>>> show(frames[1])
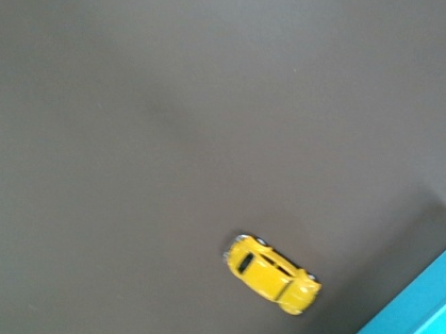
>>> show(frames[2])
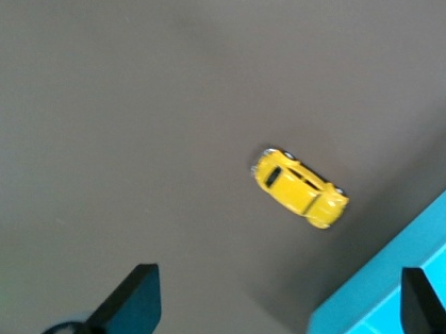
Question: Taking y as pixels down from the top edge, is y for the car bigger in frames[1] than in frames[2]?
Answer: yes

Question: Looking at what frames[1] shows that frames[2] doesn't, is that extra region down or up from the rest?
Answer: up

